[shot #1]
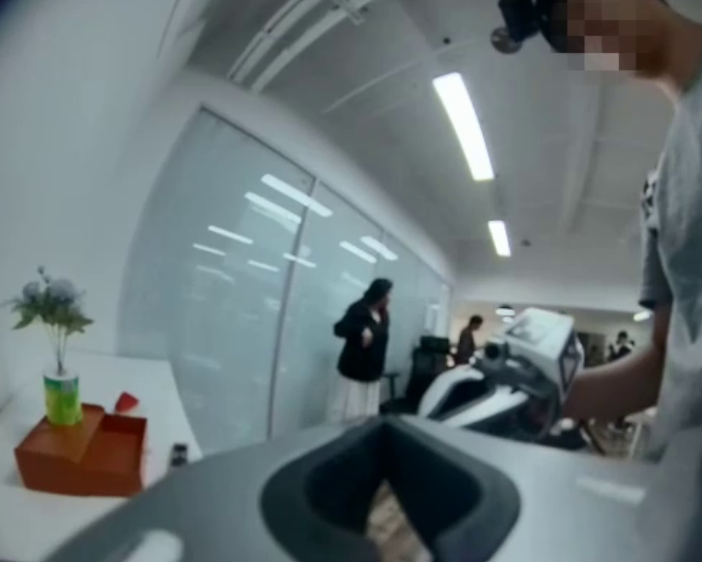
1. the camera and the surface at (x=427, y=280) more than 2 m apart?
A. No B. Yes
B.
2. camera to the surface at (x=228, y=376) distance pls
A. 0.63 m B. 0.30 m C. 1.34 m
C.
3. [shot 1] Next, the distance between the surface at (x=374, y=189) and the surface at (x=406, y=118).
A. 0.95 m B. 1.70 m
A.
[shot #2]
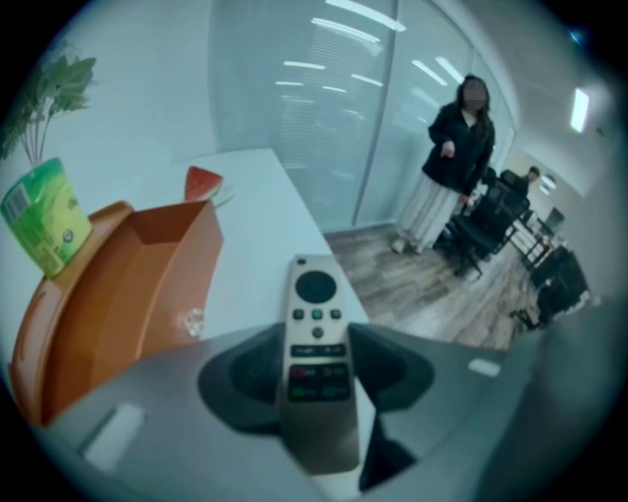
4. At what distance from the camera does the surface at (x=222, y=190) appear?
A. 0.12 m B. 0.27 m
B.
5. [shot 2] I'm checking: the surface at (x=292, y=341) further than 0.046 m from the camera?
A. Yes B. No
A.
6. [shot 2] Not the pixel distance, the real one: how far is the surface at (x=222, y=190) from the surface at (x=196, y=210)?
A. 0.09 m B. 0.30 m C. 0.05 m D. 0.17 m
D.
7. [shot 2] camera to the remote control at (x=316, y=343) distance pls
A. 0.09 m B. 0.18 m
A.
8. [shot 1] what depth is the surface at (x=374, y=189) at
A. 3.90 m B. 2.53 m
B.
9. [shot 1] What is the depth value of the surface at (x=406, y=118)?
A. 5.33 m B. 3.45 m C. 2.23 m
C.
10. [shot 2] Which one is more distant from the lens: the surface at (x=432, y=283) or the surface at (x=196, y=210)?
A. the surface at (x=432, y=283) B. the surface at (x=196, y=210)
A.
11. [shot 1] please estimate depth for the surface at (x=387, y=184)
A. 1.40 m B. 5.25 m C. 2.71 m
C.
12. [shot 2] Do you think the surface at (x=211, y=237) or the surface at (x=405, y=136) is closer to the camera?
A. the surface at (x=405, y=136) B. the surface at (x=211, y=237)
B.
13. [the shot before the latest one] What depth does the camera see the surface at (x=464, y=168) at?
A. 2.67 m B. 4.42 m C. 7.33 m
A.
